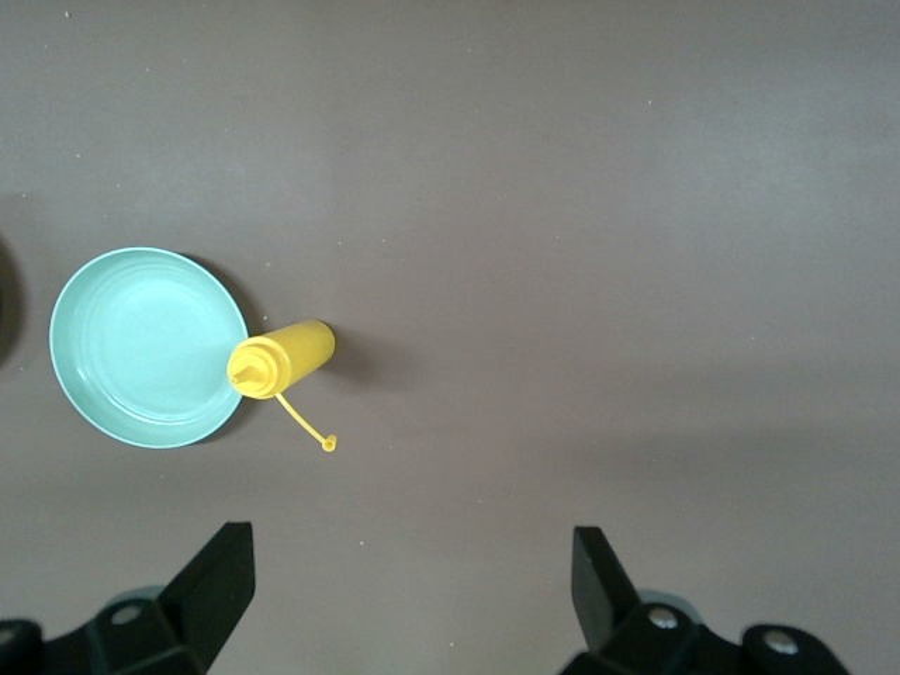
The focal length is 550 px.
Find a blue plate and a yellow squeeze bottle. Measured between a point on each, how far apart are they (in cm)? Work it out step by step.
Blue plate: pixel (145, 324), depth ~ 53.9 cm
Yellow squeeze bottle: pixel (270, 362), depth ~ 38.9 cm
Gap across the image ~ 17.9 cm
Depth gap = 53.9 - 38.9 = 15.0 cm
Straight-line distance = sqrt(gap across the image**2 + depth gap**2) = sqrt(17.9**2 + 15.0**2) = 23.4 cm
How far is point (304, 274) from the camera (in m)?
0.530
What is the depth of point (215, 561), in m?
0.126
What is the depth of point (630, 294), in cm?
52.1
